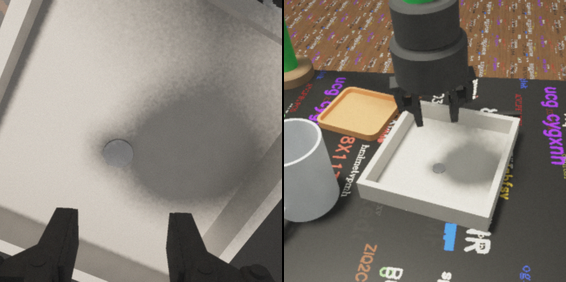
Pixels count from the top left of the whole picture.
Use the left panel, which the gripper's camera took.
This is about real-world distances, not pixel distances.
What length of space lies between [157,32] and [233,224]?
0.12 metres

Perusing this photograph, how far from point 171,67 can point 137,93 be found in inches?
0.91

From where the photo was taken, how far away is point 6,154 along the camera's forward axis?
0.665 ft

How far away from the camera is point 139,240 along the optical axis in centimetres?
23.3

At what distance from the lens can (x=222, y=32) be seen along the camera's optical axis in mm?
184

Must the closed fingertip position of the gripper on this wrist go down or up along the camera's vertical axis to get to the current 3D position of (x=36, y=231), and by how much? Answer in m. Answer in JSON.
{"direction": "down", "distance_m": 0.023}

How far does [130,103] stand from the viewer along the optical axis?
0.20 meters

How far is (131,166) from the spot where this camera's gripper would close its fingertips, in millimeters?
81

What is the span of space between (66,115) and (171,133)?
0.06 m

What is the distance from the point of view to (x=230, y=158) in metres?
0.21

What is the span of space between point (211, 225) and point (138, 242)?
0.05 m

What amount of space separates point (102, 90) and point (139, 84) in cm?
2.1

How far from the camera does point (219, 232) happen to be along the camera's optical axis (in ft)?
0.72

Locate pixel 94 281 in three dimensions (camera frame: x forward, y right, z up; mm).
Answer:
(210, -28, -84)

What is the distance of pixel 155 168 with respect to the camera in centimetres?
21.2

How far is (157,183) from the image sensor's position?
21.7cm

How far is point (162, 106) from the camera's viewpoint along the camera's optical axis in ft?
0.65

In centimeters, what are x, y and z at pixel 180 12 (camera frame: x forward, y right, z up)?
(17.9, 2.0, 6.5)

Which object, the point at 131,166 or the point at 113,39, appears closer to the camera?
the point at 113,39

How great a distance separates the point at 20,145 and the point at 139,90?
2.97 inches

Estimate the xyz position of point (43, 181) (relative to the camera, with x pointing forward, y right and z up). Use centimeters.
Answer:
(21.1, -5.9, -2.4)

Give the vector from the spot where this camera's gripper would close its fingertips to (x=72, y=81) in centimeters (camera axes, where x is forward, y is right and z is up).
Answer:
(5.7, -3.0, 6.5)
